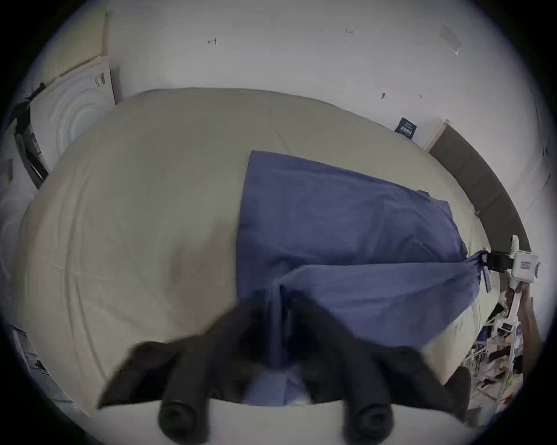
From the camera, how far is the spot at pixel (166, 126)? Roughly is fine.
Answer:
Roughly 30 centimeters.
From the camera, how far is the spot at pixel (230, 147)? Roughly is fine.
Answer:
Roughly 28 centimeters.
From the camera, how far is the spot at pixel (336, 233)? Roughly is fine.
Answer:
Roughly 21 centimeters.
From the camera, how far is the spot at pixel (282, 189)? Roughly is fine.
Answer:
Roughly 23 centimeters.
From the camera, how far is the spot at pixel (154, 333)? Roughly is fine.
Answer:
Roughly 11 centimeters.
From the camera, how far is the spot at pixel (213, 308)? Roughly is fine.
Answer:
Roughly 14 centimeters.
